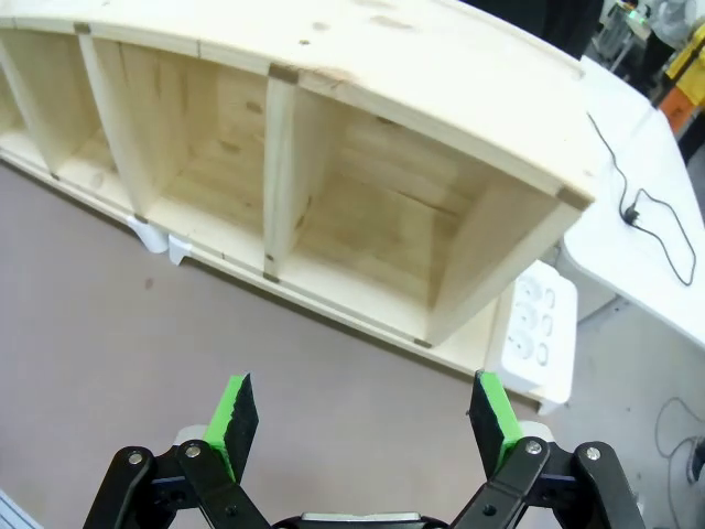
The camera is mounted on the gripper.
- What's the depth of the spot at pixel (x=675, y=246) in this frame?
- Around 79.2 centimeters.
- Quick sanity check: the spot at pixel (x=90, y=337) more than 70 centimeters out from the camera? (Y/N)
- N
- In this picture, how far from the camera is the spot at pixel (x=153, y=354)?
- 43.9 centimeters or so.
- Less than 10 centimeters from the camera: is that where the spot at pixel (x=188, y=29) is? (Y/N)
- N
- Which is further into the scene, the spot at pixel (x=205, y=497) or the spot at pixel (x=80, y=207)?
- Farther: the spot at pixel (x=80, y=207)
